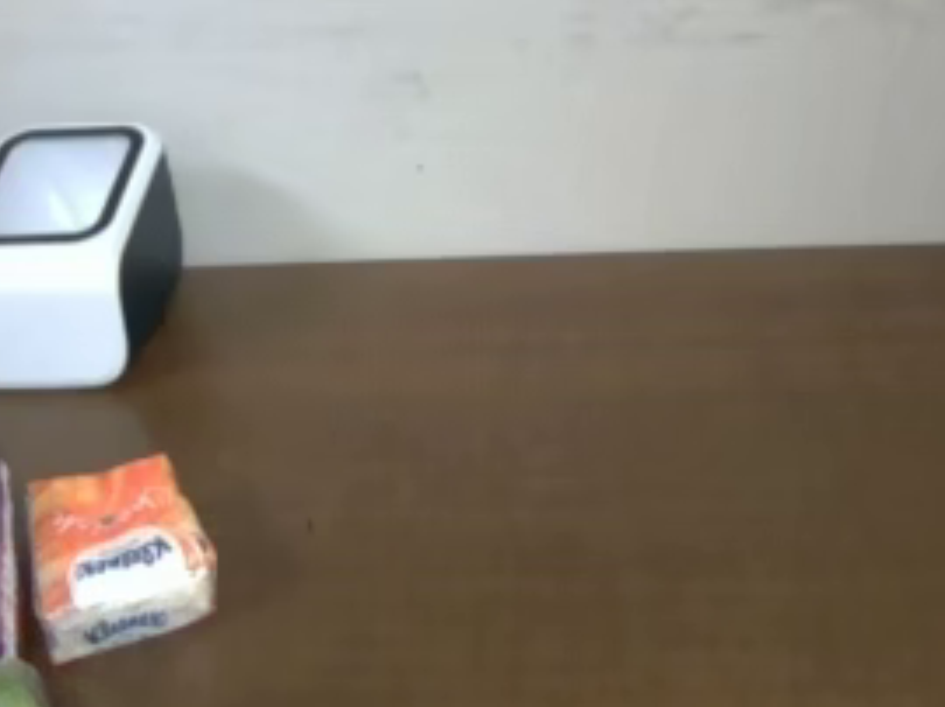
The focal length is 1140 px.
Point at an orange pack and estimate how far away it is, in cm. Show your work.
Pixel: (120, 544)
Opposite edges: (35, 574), (203, 538)
Span in the image = sqrt((203 - 35)**2 + (574 - 538)**2) = 172 px
Actual span ~ 5.3 cm
Depth = focal length * actual span / span in the image = 1140 * 5.3 / 172 = 35.1 cm
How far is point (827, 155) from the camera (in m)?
0.602
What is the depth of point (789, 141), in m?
0.600
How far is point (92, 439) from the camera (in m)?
0.481
